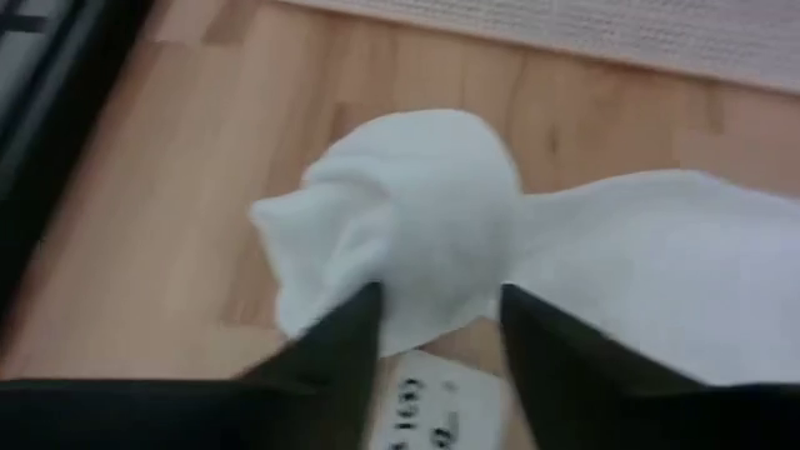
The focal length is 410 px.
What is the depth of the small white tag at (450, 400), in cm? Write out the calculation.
Real size ≈ 3.8 cm
Edges: (384, 400), (508, 400)
Size in pixels = 508 − 384 = 124 px
Distance = focal length × real size ÷ size in pixels = 410 × 3.8 ÷ 124 = 12.6 cm
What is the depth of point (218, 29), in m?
0.18
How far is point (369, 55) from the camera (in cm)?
17.5
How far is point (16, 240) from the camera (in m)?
0.14
